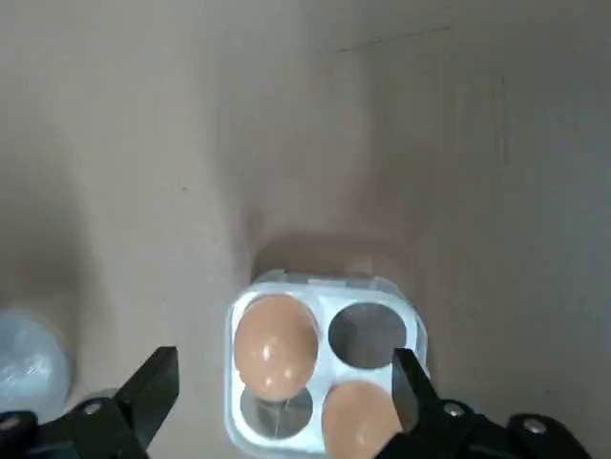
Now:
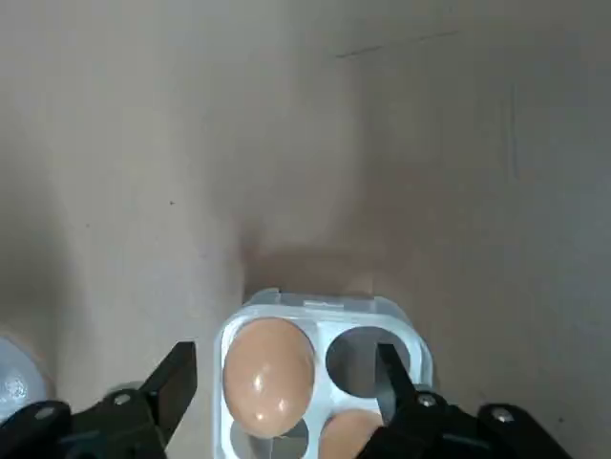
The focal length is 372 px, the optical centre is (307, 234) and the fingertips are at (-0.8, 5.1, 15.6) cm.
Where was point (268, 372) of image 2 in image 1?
[275, 344]
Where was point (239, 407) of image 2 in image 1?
[248, 375]
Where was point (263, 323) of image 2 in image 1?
[269, 300]
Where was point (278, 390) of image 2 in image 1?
[284, 360]
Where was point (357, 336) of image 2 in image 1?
[357, 311]
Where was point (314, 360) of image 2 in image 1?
[317, 334]
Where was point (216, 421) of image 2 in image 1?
[227, 389]
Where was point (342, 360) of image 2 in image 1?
[343, 334]
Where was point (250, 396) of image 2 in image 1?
[259, 365]
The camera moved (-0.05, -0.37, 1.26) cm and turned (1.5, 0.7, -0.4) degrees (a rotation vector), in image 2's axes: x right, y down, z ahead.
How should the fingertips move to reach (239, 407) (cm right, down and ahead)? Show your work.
In image 1: (248, 375)
Lens distortion: small
With the camera's turn undone = (248, 375) rotated by (-1.5, -0.7, 0.4) degrees = (242, 386)
Shift in y = 386 - 407 = -21 px
Pixels from centre = 386 - 234 = 152 px
Depth = (focal length * move down - pixels from centre * move ahead) / shift = (372 * (-0.37) - 152 * 1.26) / (-21) = (-137.64 - 191.52) / (-21) = -329.16 / (-21) = 15.7 cm
Right of the camera = (x - centre x) * depth / focal length = (239 - 307) * 15.7 / 372 = -2.9 cm
Down from the camera = (y - centre y) * depth / focal length = (407 - 234) * 15.7 / 372 = 7.3 cm
Offset = (right, down, depth) - fingertips = (-2.9, 7.3, 15.7) - (-0.8, 5.1, 15.6) = (-2.1, 2.2, 0.1) cm
Between the fingers? no
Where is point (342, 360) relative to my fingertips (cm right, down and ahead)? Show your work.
In image 1: (343, 334)
Lens distortion: small, but the parallax is too slight for a reliable depth
Depth by eye ~ 19.4 cm
Right of the camera = (x - centre x) * depth / focal length = (342 - 307) * 19.4 / 372 = 1.8 cm
Down from the camera = (y - centre y) * depth / focal length = (360 - 234) * 19.4 / 372 = 6.6 cm
Offset = (right, down, depth) - fingertips = (1.8, 6.6, 19.4) - (-0.8, 5.1, 15.6) = (2.6, 1.5, 3.8) cm
Between the fingers? no
